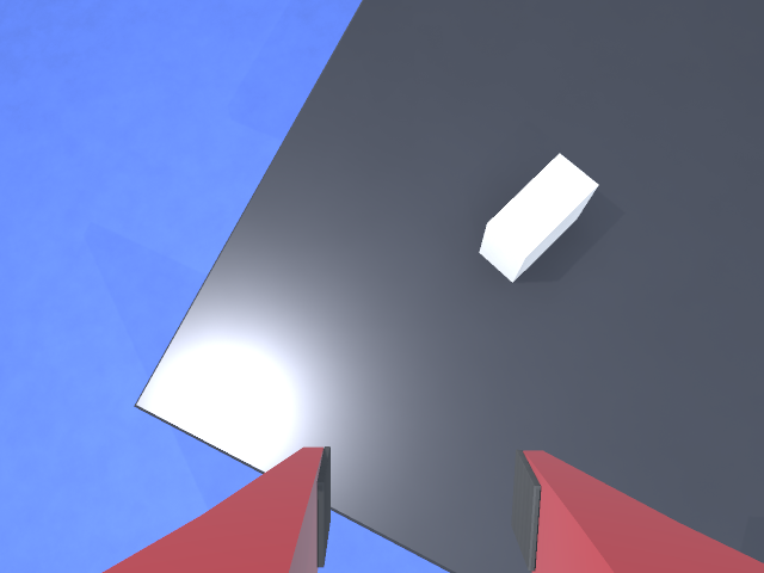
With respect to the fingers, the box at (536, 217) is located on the right.
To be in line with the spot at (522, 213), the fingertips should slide 74 mm right.
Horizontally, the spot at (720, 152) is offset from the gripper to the right.
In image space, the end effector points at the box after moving up.
